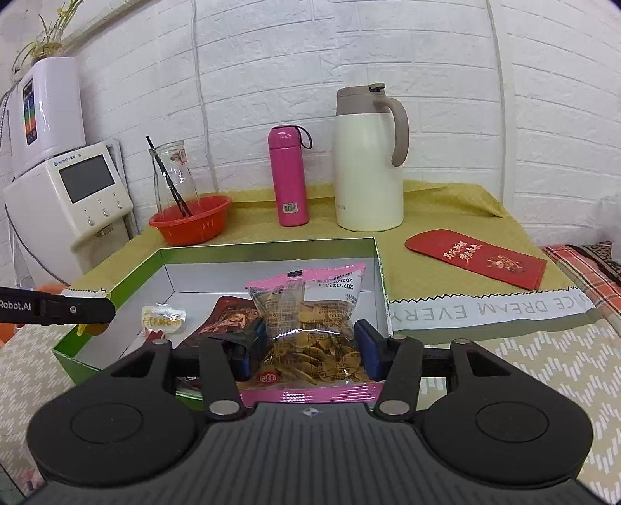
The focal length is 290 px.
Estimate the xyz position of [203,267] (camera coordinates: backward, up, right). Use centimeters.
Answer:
(-34.6, -1.9, -13.6)

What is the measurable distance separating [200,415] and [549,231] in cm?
79.8

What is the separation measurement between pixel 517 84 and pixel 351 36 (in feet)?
1.217

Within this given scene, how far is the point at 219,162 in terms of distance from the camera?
0.626 metres

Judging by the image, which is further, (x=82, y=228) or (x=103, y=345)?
(x=82, y=228)

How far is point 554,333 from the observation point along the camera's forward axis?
0.209 m

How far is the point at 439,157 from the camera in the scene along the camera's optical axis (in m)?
0.542

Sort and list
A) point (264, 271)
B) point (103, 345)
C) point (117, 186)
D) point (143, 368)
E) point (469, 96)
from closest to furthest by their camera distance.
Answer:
point (143, 368), point (103, 345), point (264, 271), point (469, 96), point (117, 186)

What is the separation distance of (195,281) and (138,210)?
519 mm

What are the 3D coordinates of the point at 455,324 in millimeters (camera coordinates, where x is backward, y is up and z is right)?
(-257, -72, 143)

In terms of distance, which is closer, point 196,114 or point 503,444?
point 503,444

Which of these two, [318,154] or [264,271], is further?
[318,154]

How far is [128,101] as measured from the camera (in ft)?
1.903

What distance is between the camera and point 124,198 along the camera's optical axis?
65.9 centimetres

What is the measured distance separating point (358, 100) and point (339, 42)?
176 millimetres

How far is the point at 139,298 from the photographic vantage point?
0.301 meters

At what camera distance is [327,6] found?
1.427 ft

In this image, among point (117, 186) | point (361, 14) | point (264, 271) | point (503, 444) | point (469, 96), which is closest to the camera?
point (503, 444)

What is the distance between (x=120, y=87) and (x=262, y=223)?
1.869 feet

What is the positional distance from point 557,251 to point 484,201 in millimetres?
235

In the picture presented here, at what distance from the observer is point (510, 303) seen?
0.267 metres

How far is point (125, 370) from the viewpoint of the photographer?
0.214 feet

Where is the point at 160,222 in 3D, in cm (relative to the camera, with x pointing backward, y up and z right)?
(-55.0, 6.5, -31.9)
